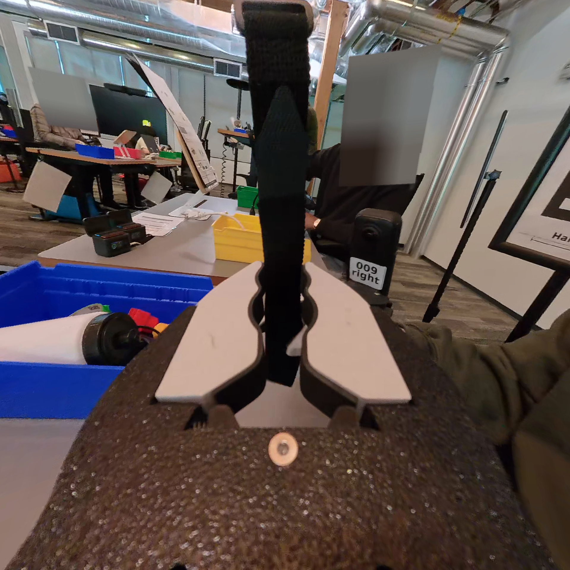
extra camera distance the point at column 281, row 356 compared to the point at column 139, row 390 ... 8 centimeters
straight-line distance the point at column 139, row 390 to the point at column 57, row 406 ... 31 centimeters
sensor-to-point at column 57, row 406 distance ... 26 centimeters
